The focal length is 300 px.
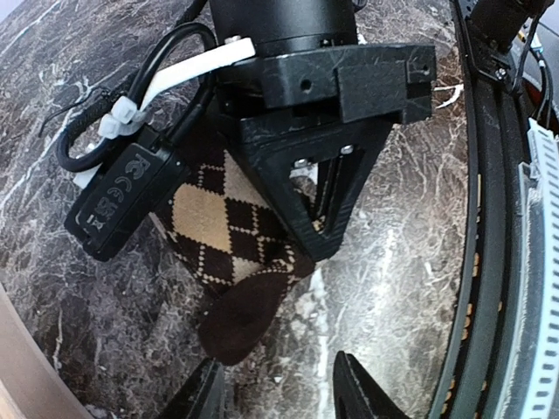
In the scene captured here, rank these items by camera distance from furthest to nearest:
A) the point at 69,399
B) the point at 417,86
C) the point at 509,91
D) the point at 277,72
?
the point at 509,91 → the point at 69,399 → the point at 417,86 → the point at 277,72

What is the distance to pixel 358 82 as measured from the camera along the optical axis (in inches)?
2.87

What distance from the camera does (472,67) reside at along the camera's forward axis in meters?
0.238

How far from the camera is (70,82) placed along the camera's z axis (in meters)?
0.227

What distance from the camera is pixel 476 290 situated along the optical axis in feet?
0.548

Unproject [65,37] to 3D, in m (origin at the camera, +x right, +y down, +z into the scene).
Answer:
(-0.246, -0.206, 0.258)

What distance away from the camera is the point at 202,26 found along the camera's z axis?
8.6 cm

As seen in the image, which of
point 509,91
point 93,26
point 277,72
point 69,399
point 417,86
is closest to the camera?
point 277,72

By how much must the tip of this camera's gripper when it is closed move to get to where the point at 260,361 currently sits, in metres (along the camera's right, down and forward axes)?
(-0.009, 0.032, 0.062)

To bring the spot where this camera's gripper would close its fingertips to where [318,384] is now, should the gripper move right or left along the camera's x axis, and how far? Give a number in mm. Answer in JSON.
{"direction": "right", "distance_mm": 24}

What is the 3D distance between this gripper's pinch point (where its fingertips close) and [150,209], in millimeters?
70

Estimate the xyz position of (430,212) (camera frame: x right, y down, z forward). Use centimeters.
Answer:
(10.8, 0.1, 18.6)

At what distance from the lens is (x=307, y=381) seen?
14.9cm

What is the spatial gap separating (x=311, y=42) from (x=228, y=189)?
0.355ft

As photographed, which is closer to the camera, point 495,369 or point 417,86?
point 417,86

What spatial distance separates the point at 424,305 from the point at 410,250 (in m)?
0.036

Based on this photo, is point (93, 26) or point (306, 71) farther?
point (93, 26)

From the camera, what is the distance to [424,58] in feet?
0.256

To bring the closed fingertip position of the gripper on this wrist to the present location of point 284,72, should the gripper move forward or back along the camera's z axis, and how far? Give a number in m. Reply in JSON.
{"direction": "back", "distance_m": 0.025}

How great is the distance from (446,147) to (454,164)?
1.6cm

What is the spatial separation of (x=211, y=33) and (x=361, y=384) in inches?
4.62

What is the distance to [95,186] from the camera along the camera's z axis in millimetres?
88

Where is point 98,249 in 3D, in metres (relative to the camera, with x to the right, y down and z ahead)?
(-0.063, 0.014, 0.095)

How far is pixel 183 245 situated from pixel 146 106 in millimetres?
104

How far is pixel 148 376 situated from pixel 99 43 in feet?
1.030

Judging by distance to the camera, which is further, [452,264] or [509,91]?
[509,91]

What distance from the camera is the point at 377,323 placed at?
0.528 ft
